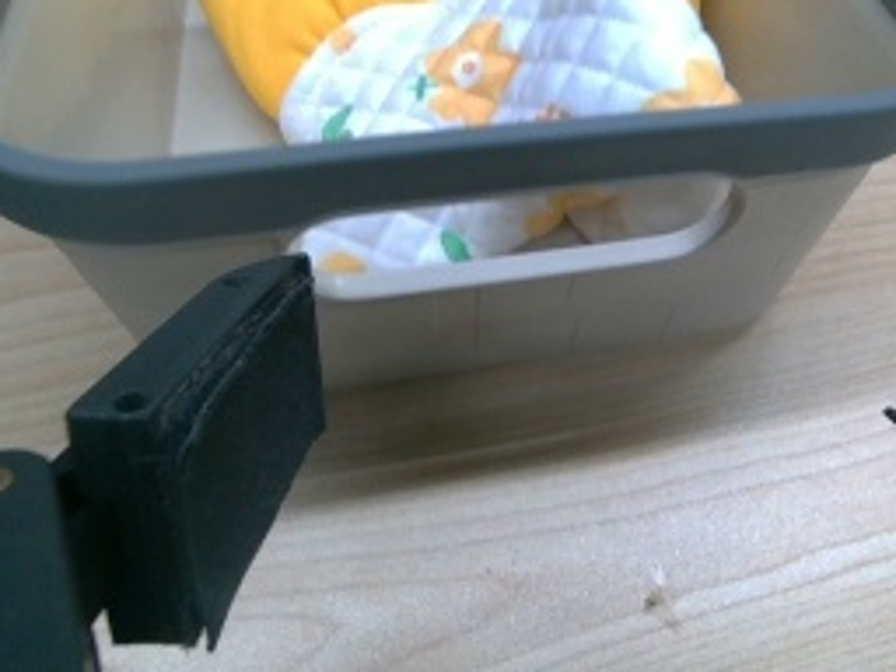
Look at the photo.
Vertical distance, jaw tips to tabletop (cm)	8.3
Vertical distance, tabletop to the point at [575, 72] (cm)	7.0
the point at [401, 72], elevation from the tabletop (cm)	4.1
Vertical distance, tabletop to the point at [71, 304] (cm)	0.0
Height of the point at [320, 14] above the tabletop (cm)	4.3
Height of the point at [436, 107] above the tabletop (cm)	4.2
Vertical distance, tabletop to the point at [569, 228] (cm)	2.9
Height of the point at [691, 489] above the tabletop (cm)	0.0
